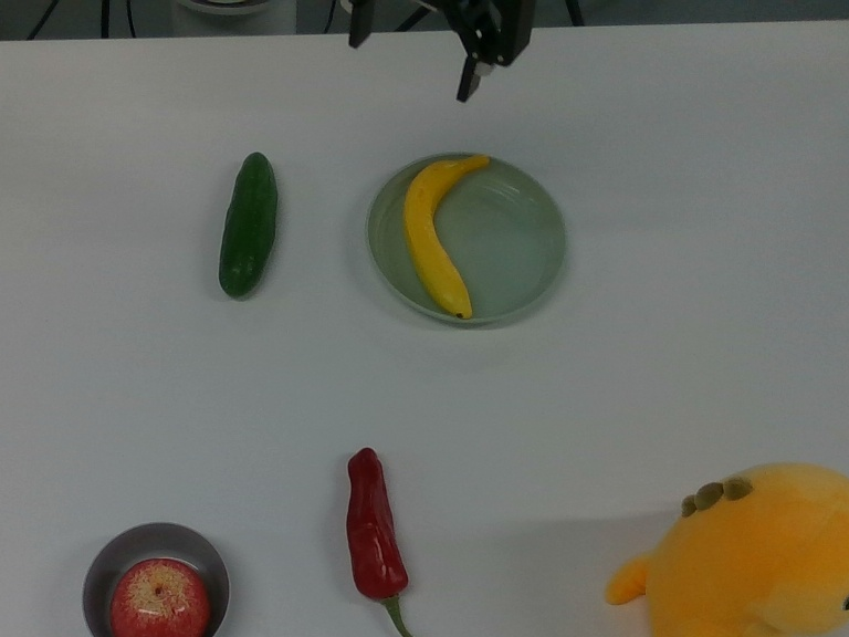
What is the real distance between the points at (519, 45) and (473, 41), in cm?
3.1
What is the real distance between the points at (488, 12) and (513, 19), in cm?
3.9
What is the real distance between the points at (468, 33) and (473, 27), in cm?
0.6
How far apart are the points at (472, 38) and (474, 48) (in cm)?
0.7
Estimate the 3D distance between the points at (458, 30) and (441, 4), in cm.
2.0
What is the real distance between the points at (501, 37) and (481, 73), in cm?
3.9
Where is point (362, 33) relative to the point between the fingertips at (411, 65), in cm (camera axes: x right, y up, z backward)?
-3.6, 2.4, -0.2
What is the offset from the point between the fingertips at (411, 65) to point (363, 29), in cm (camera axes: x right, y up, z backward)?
-3.5, 2.6, 0.0
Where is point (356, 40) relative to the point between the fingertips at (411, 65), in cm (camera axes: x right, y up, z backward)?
-4.0, 1.9, -0.1
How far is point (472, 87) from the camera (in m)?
0.69
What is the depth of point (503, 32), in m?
0.64
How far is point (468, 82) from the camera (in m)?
0.69
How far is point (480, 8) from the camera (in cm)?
65.3
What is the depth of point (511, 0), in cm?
61.7
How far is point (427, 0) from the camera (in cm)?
65.5
